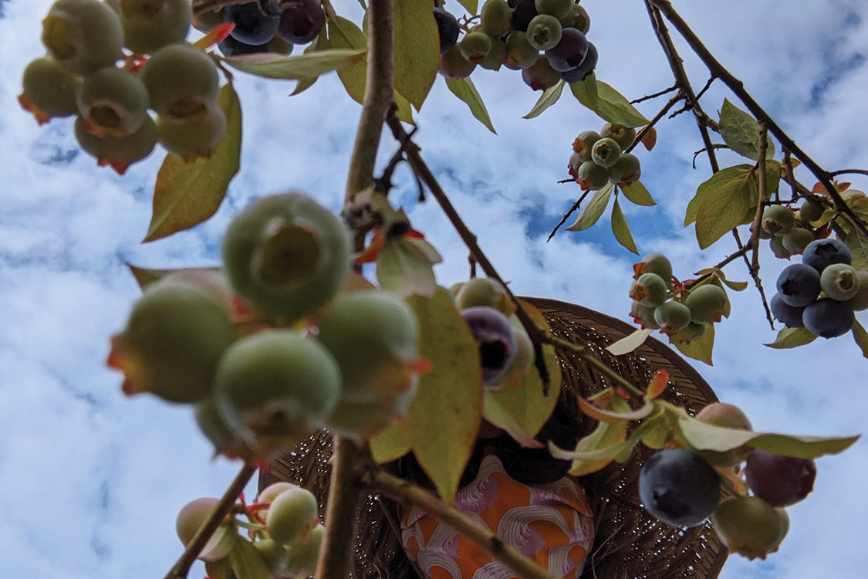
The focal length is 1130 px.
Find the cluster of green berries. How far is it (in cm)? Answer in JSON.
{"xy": [272, 335], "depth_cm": 12.3}
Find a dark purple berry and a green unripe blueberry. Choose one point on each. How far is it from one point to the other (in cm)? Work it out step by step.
Dark purple berry: pixel (491, 340), depth ≈ 17.2 cm
Green unripe blueberry: pixel (287, 255), depth ≈ 12.6 cm
Difference across the image ≈ 2.8 cm
Depth difference = 17.2 - 12.6 = 4.6 cm
Straight-line distance = sqrt(difference across the image^2 + depth difference^2) = sqrt(2.8^2 + 4.6^2) = 5.4 cm
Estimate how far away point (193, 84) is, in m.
0.172
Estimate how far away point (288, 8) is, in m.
0.252
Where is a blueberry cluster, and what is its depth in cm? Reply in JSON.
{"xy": [673, 301], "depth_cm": 33.0}
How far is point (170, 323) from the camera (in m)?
0.124
